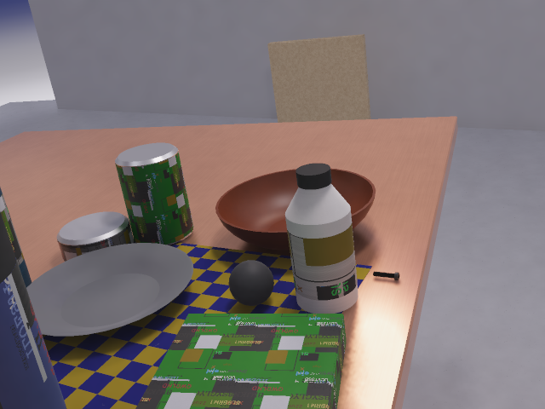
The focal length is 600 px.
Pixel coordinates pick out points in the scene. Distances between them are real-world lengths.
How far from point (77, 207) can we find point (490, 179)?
91.29 inches

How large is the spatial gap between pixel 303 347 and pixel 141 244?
28.8cm

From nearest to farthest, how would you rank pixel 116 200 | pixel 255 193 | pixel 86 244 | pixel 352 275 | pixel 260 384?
pixel 260 384 < pixel 352 275 < pixel 86 244 < pixel 255 193 < pixel 116 200

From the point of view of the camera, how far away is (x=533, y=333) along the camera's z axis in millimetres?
1739

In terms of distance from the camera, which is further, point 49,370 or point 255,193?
point 255,193

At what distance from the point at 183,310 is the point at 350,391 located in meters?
0.200

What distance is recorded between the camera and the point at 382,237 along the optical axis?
0.668 m

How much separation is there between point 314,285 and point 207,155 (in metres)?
0.538

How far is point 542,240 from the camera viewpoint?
7.279 feet

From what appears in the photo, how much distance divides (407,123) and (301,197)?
0.579m

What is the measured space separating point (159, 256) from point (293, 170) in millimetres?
210

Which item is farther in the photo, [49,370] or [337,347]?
[337,347]

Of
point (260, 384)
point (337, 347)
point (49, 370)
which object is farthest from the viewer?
point (337, 347)

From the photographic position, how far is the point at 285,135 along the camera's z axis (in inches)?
42.24

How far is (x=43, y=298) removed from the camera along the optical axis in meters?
0.615

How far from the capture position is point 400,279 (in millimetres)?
583

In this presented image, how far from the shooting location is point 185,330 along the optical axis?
0.501m

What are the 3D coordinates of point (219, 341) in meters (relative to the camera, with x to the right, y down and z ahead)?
(-0.042, 0.109, 0.481)

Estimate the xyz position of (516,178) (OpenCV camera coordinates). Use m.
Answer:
(1.121, -0.119, 2.769)

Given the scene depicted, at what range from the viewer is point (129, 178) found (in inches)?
26.86

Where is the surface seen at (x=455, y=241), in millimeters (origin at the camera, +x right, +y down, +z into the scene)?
(697, 141, 2300)

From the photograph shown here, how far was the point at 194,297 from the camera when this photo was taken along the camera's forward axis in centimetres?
60.1

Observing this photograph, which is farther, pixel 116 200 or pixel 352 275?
pixel 116 200
